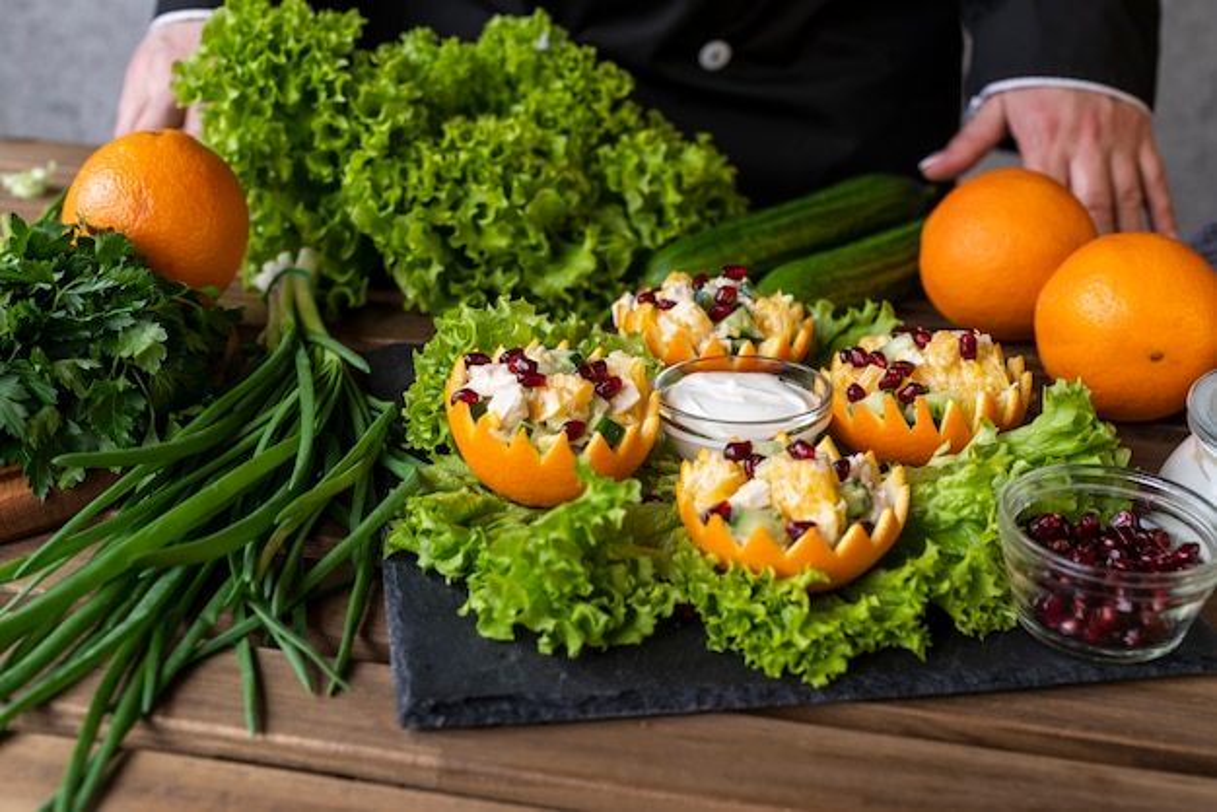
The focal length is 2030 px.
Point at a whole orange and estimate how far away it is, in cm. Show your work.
Location: (166, 204)
Edge pixels: (86, 160), (243, 249)
Size in the image = sqrt((243 - 86)^2 + (249 - 160)^2) = 180 px
True size ≈ 8.0 cm
Distance = focal length * true size / size in the image = 2030 * 8.0 / 180 = 90.2 cm
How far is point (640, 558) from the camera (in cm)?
75.2
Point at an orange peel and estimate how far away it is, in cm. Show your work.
Location: (805, 544)
Edge pixels: (691, 537), (895, 541)
Size in the image = sqrt((895 - 691)^2 + (541 - 537)^2) = 204 px
True size ≈ 7.3 cm
Distance = focal length * true size / size in the image = 2030 * 7.3 / 204 = 72.6 cm
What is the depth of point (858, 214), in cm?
110.6
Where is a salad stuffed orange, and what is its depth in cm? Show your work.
Location: (794, 507)
Edge pixels: (677, 496), (906, 517)
Size in the image = sqrt((906 - 677)^2 + (517 - 496)^2) = 230 px
True size ≈ 8.3 cm
Distance = focal length * true size / size in the image = 2030 * 8.3 / 230 = 73.3 cm
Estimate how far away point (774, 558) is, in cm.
72.1
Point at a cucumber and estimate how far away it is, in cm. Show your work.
Location: (794, 228)
Edge pixels: (642, 270), (930, 189)
Size in the image = sqrt((930 - 642)^2 + (270 - 189)^2) = 299 px
True size ≈ 15.9 cm
Distance = focal length * true size / size in the image = 2030 * 15.9 / 299 = 107.9 cm
